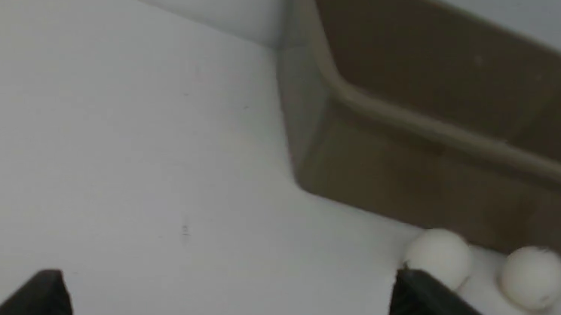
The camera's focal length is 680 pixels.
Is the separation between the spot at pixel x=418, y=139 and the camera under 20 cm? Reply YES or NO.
NO
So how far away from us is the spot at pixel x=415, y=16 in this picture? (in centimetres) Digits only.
58.4
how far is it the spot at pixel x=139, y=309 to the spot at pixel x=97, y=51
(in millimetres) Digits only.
226
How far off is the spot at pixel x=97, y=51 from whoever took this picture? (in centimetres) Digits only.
48.1
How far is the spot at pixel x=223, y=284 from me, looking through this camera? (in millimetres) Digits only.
368
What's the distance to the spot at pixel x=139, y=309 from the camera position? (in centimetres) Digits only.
32.4
